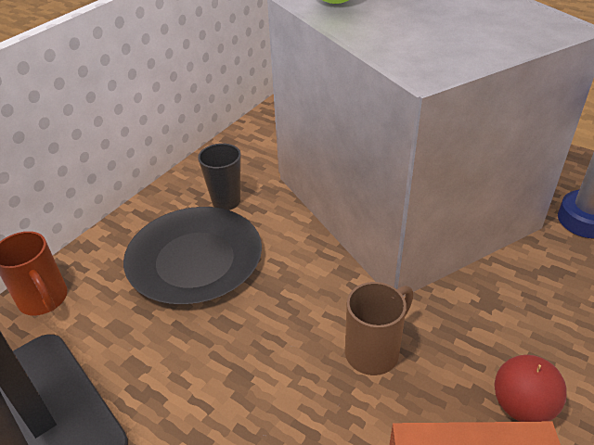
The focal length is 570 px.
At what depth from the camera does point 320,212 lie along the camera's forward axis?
893 mm

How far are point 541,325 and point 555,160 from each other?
0.736 ft

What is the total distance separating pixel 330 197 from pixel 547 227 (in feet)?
1.114

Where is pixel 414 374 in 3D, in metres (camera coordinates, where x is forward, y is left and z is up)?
(0.696, -0.142, -0.184)

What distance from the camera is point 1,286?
2.980 feet

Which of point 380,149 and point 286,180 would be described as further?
point 286,180

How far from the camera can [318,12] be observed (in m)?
0.745

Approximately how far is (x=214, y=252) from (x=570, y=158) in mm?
642

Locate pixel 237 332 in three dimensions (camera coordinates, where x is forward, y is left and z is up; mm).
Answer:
(751, 78, -144)

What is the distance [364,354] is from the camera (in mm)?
673

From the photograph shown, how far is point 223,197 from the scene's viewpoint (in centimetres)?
91.2

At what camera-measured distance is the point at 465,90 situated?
23.67 inches

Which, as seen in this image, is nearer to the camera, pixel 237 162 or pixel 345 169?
pixel 345 169

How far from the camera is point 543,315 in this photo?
2.480ft

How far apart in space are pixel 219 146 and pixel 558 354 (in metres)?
0.567

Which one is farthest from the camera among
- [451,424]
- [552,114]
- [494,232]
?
[494,232]

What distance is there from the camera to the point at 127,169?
104.7 cm

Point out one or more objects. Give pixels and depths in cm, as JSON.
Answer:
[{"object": "plate", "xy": [192, 255], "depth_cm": 85.5}, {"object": "cup", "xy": [222, 177], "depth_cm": 88.0}, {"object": "mug", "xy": [31, 273], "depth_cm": 72.9}]
